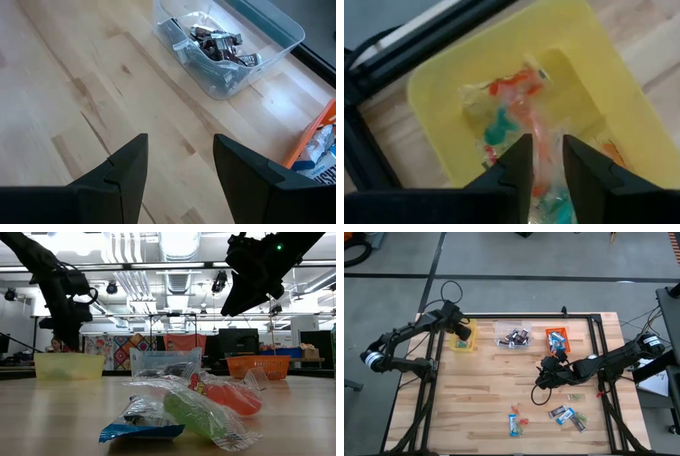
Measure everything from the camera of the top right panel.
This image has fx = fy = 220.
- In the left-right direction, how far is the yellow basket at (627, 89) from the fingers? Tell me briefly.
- My estimate is 2.2 inches to the right.
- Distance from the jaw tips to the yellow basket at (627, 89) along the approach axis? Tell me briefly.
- Something like 1.8 inches.
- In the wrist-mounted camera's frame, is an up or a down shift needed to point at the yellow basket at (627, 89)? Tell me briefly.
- Up, toward the yellow basket at (627, 89).
